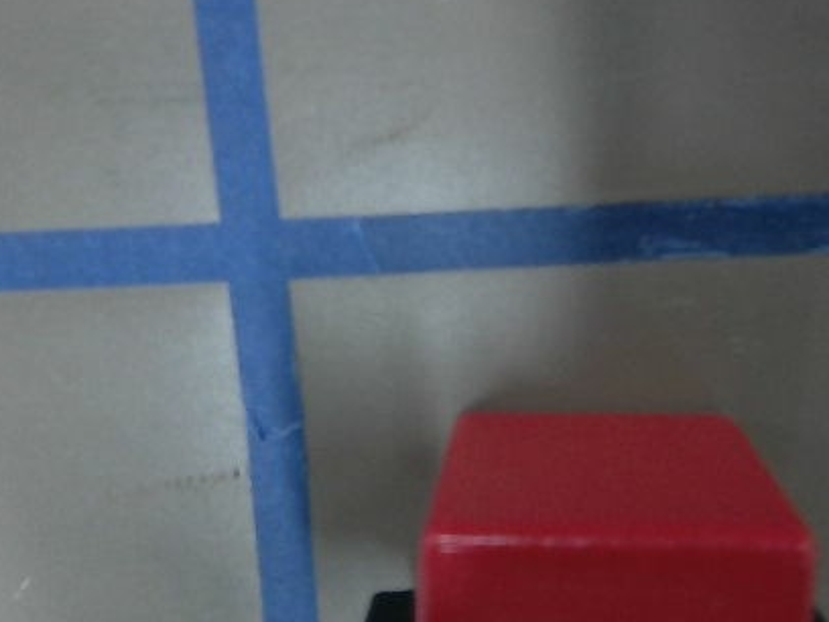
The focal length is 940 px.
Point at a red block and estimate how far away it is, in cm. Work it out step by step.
Position in the image: (616, 590)
Edges: (419, 598), (811, 598)
Size in the image = 811 - 419 = 392 px
True size ≈ 4.8 cm
Depth = focal length × true size / size in the image = 940 × 4.8 / 392 = 11.5 cm
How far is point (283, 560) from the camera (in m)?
0.171
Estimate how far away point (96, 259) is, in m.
0.161
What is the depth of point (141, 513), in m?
0.170
